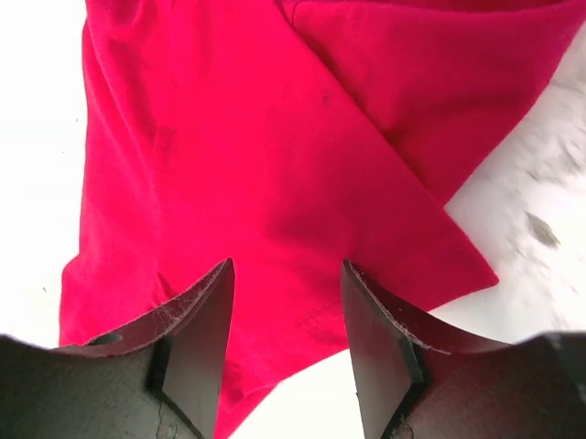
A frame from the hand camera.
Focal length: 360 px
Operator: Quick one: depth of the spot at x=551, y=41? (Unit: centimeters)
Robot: 10.0 centimeters
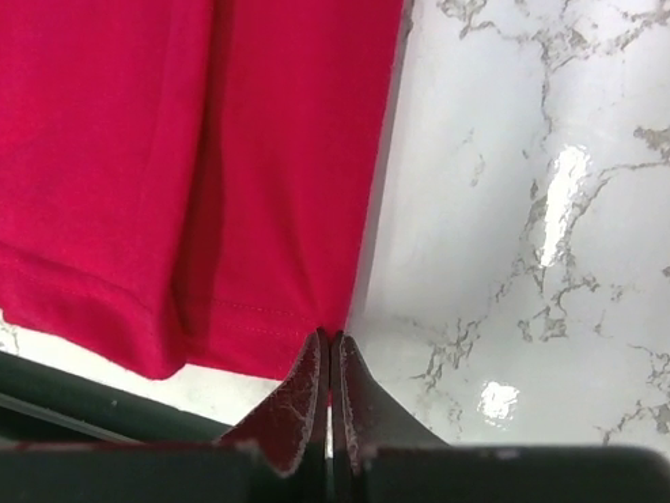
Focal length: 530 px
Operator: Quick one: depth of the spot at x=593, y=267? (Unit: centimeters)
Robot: 13.3 centimeters
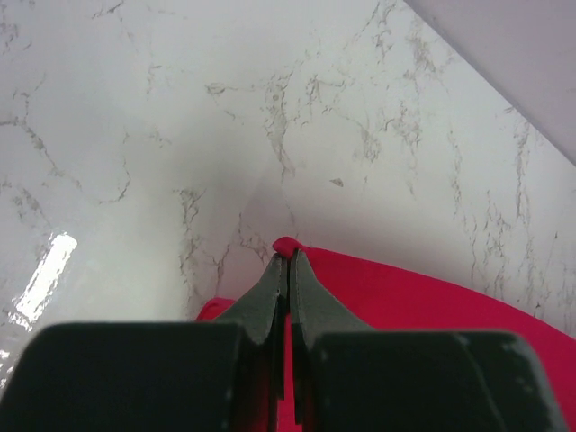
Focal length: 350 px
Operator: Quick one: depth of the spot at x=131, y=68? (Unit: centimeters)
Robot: 20.9 centimeters
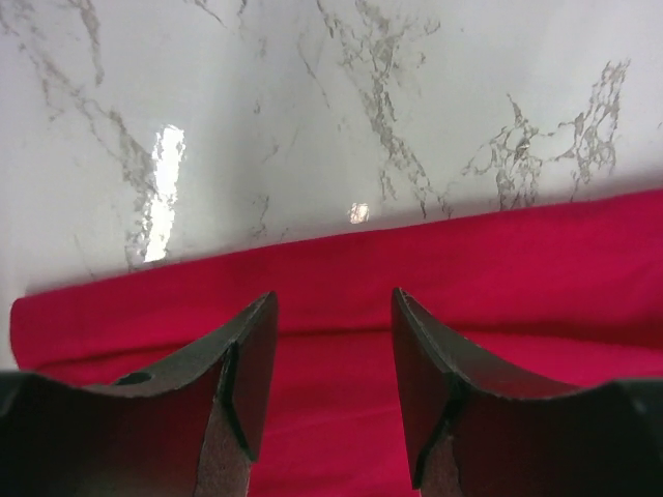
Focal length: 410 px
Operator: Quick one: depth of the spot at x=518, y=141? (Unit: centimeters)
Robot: 17.4 centimeters
